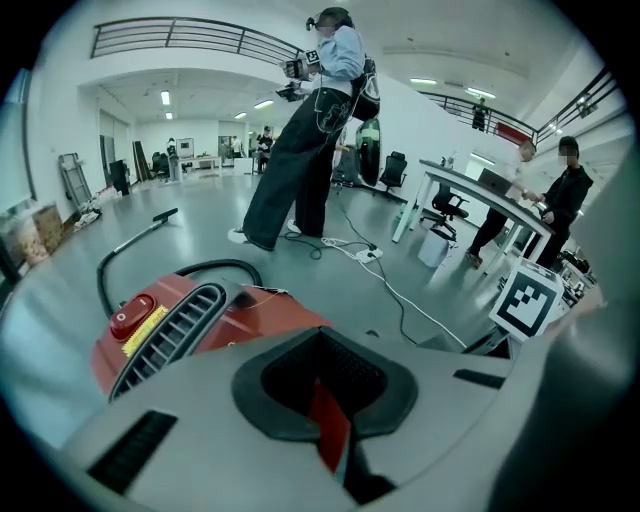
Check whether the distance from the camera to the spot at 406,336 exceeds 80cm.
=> no
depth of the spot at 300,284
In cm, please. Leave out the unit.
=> 72.6
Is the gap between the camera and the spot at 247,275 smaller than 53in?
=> yes
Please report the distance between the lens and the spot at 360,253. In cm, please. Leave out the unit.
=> 102.7
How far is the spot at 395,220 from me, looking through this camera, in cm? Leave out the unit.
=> 193.7
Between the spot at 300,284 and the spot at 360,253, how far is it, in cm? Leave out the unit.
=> 50.6
